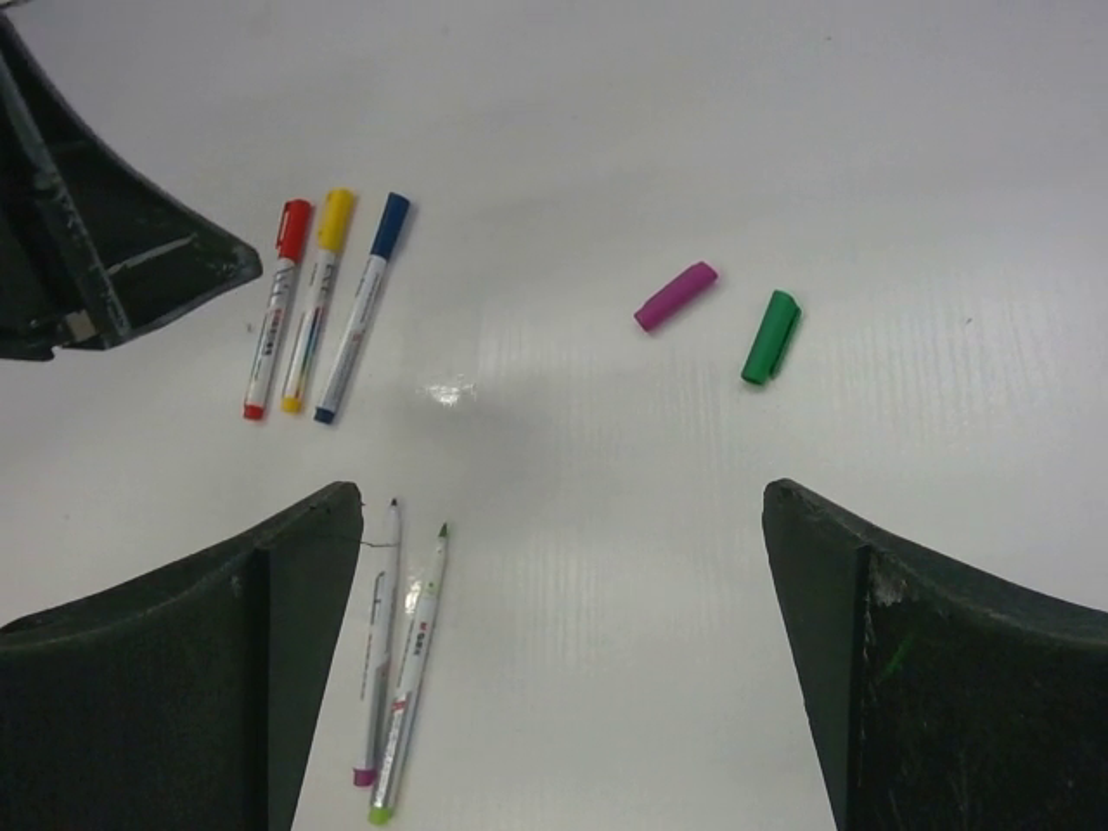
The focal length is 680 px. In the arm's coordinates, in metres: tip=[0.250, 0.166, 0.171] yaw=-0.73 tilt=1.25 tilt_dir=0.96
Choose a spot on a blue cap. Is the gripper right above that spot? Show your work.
Blue cap: at (399, 206)
Spot straight below the gripper: (698, 575)
Offset right in the picture ≈ -0.154 m
Offset up in the picture ≈ 0.214 m
Picture right, in the arm's axes = (cos(yaw), sin(yaw)) = (cos(-0.73), sin(-0.73)) = (0.745, -0.667)
Picture up, in the arm's axes = (-sin(yaw), cos(yaw)) = (0.667, 0.745)
Move = offset right × picture right + offset up × picture up = -0.154 × (0.745, -0.667) + 0.214 × (0.667, 0.745) = (0.028, 0.262) m
New position = tip + move = (0.250, 0.166) + (0.028, 0.262) = (0.278, 0.428) m
Length of the move = √(0.028² + 0.262²) = 0.263 m
Lined up (within 0.02 m)? 0.263 ≥ 0.02, so no
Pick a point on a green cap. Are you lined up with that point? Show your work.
Green cap: at (783, 312)
Spot straight below the gripper: (698, 575)
Offset right in the picture ≈ 0.047 m
Offset up in the picture ≈ 0.108 m
Picture right, in the arm's axes = (cos(yaw), sin(yaw)) = (cos(-0.73), sin(-0.73)) = (0.745, -0.667)
Picture up, in the arm's axes = (-sin(yaw), cos(yaw)) = (0.667, 0.745)
Move = offset right × picture right + offset up × picture up = 0.047 × (0.745, -0.667) + 0.108 × (0.667, 0.745) = (0.107, 0.049) m
New position = tip + move = (0.250, 0.166) + (0.107, 0.049) = (0.357, 0.215) m
Length of the move = √(0.107² + 0.049²) = 0.118 m
Lined up (within 0.02 m)? 0.118 ≥ 0.02, so no
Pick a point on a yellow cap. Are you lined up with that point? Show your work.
Yellow cap: at (340, 199)
Spot straight below the gripper: (698, 575)
Offset right in the picture ≈ -0.196 m
Offset up in the picture ≈ 0.229 m
Picture right, in the arm's axes = (cos(yaw), sin(yaw)) = (cos(-0.73), sin(-0.73)) = (0.745, -0.667)
Picture up, in the arm's axes = (-sin(yaw), cos(yaw)) = (0.667, 0.745)
Move = offset right × picture right + offset up × picture up = -0.196 × (0.745, -0.667) + 0.229 × (0.667, 0.745) = (0.007, 0.301) m
New position = tip + move = (0.250, 0.166) + (0.007, 0.301) = (0.257, 0.467) m
Length of the move = √(0.007² + 0.301²) = 0.301 m
Lined up (within 0.02 m)? 0.301 ≥ 0.02, so no
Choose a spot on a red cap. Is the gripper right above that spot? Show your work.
Red cap: at (298, 208)
Spot straight below the gripper: (698, 575)
Offset right in the picture ≈ -0.225 m
Offset up in the picture ≈ 0.231 m
Picture right, in the arm's axes = (cos(yaw), sin(yaw)) = (cos(-0.73), sin(-0.73)) = (0.745, -0.667)
Picture up, in the arm's axes = (-sin(yaw), cos(yaw)) = (0.667, 0.745)
Move = offset right × picture right + offset up × picture up = -0.225 × (0.745, -0.667) + 0.231 × (0.667, 0.745) = (-0.014, 0.322) m
New position = tip + move = (0.250, 0.166) + (-0.014, 0.322) = (0.236, 0.488) m
Length of the move = √((-0.014)² + 0.322²) = 0.322 m
Lined up (within 0.02 m)? 0.322 ≥ 0.02, so no
